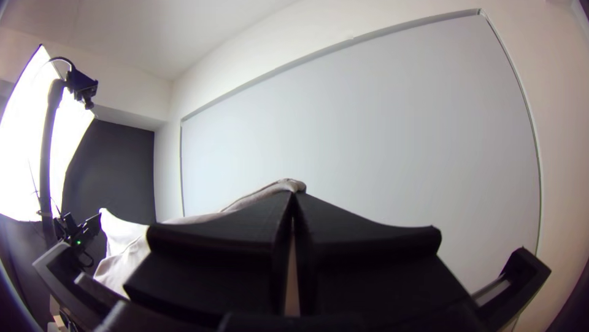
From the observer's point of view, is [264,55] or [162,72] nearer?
[264,55]

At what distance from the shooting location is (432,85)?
22.80 inches

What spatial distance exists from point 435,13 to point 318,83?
57.8 cm

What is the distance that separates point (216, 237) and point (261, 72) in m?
0.982

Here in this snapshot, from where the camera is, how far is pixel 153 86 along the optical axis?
1382 millimetres

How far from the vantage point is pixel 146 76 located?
133.7 centimetres

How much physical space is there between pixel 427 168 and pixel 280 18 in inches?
36.89

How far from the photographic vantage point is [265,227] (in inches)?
2.06

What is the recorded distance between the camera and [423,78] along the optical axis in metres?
0.597

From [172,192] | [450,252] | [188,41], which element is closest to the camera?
[450,252]

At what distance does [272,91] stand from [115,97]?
1240mm

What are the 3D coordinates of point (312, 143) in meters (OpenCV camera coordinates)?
(0.071, 0.012, 0.784)

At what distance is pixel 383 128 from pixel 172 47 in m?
1.321

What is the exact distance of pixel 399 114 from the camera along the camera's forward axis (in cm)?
63.3

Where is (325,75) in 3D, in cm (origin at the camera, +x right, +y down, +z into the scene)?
(12.5, -25.3, 78.9)

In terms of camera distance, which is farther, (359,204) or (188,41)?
(188,41)

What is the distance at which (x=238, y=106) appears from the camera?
39.86 inches

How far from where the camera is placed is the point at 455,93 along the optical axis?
0.532 metres

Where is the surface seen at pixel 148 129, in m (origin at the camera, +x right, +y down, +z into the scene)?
(-1.272, -0.096, 1.530)

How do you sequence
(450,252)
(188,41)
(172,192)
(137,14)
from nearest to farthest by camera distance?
1. (450,252)
2. (137,14)
3. (188,41)
4. (172,192)

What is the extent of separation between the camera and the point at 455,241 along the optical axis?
1.554 ft

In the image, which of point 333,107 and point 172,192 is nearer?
point 333,107

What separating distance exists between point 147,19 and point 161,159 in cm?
104.9
